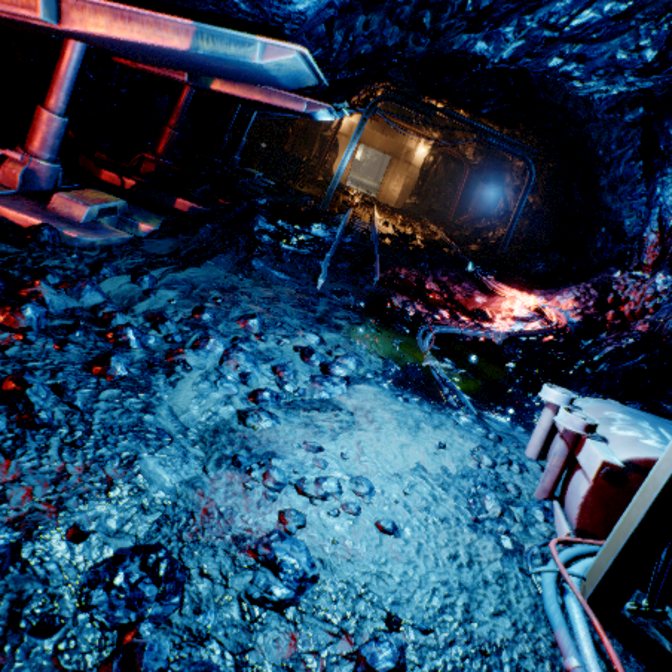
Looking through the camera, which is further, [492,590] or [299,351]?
[299,351]

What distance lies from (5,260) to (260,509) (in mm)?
2924

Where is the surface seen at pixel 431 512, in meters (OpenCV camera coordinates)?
(0.57, 1.05, 2.76)

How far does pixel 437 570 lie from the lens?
2.33 meters

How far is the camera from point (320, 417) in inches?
134

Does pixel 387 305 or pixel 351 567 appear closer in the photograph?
pixel 351 567

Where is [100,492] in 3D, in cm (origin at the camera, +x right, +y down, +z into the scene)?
(-99, 66, 202)

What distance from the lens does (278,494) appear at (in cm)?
245

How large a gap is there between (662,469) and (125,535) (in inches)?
96.3

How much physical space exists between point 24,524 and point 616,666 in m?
2.55

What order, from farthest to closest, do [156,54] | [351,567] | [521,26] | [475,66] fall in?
[475,66] > [521,26] > [156,54] > [351,567]

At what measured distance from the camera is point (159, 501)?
7.11ft

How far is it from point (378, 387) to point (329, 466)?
4.89ft

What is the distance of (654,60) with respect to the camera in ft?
15.9

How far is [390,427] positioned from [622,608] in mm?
1765

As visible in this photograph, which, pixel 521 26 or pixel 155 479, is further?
pixel 521 26

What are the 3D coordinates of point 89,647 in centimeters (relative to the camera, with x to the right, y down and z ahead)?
(-78, 99, 150)

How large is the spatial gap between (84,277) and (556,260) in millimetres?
11687

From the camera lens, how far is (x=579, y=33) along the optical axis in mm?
4959

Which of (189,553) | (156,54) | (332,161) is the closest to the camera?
(189,553)

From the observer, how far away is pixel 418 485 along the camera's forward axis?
117 inches

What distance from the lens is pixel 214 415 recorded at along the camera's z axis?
299 cm

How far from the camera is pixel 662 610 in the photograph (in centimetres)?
254
